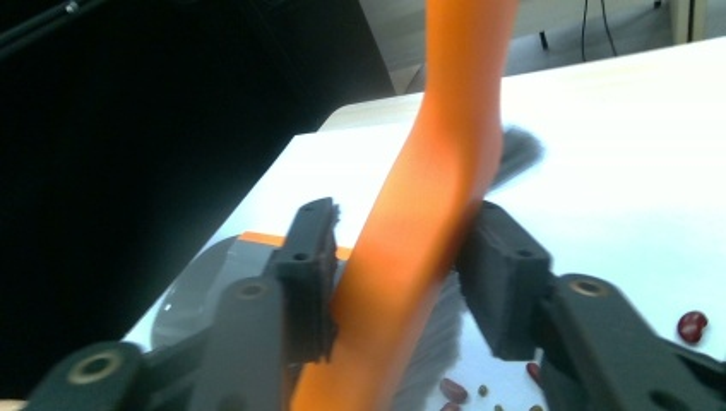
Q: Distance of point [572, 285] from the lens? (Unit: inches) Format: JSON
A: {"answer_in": 2.7}
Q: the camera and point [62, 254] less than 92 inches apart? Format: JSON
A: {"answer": true}
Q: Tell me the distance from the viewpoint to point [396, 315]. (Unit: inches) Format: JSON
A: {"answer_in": 3.4}
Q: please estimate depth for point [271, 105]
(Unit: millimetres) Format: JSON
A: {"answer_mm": 1369}
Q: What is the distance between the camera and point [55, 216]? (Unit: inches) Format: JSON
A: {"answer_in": 36.7}
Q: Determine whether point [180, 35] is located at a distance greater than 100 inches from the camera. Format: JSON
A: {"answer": false}
